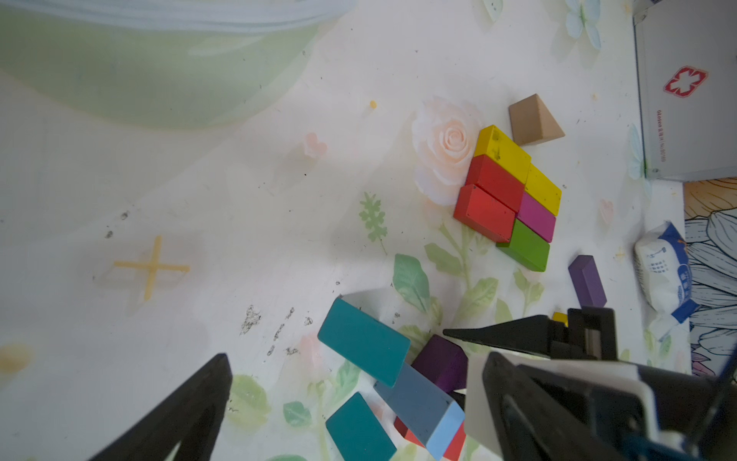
Operator: lateral/vertical alignment correction for the light blue brick at x=426, y=408
Measure in cm.
Robot: 4.0 right; 7.6 down
Operator: How far in front of the tool tip does the red brick at x=482, y=212 sit along the gripper's axis, ignoring sideways offset (cm)? Leave out the unit.
Robot: 14.9
Operator: Is the light blue brick at x=426, y=408 beyond where the jaws end up after a 1 cm advance along their pointing direction? (yes/no)
Robot: Yes.
Operator: Estimate how far the rectangle at x=351, y=332 sits to the left or right of the gripper tips. Measure in cm.
Robot: 0.6 left
Operator: To get my fingers lined up with the red brick at x=482, y=212, which way and how far do I move sideways (cm)?
Robot: 10.9 right
